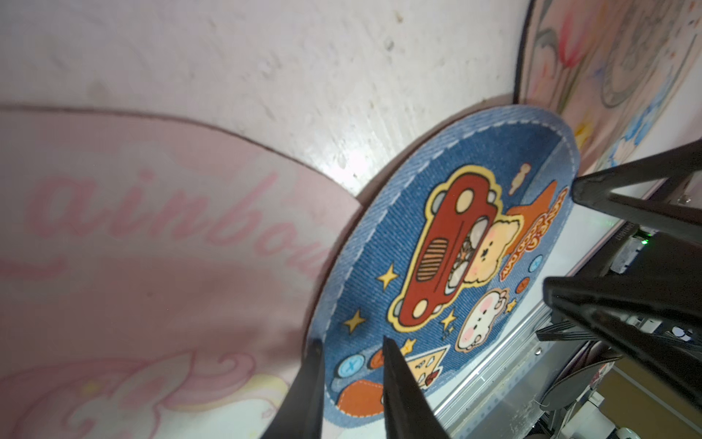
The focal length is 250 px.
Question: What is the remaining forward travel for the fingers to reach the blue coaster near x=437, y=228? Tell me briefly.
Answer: Around 1.0 inches to go.

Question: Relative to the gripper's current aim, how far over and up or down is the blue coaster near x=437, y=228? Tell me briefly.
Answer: The offset is 1.4 inches right and 1.5 inches up.

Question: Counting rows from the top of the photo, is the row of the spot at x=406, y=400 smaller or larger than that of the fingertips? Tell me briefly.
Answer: The row number is larger for the spot at x=406, y=400.

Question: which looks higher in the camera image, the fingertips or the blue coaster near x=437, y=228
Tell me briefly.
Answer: In the camera image, the blue coaster near x=437, y=228 appears higher than the fingertips.

